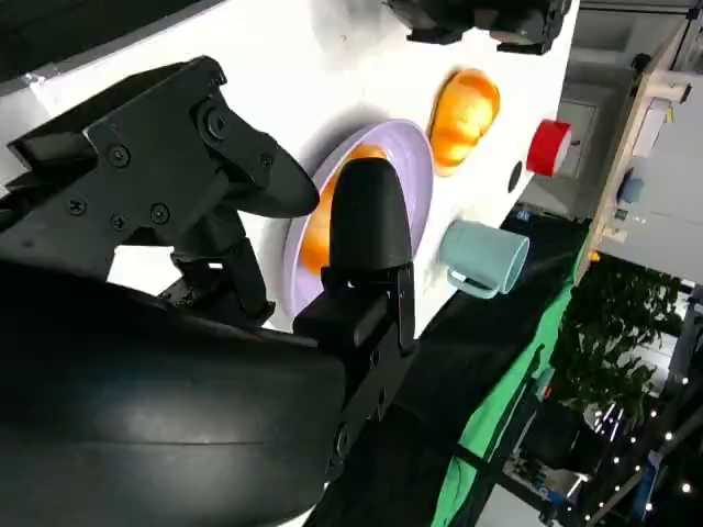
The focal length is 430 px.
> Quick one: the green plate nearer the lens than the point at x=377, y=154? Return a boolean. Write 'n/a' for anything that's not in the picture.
n/a
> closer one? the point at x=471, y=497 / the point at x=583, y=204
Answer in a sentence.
The nearer to the camera, of the point at x=471, y=497 and the point at x=583, y=204, is the point at x=471, y=497.
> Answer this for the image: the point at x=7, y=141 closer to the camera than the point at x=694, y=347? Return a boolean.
true
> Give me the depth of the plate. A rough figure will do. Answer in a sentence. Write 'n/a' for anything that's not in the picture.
From where the picture was taken, the plate is about 39 centimeters away.
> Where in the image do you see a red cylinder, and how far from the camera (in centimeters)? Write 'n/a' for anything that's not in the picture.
x=550, y=145, 76 centimeters
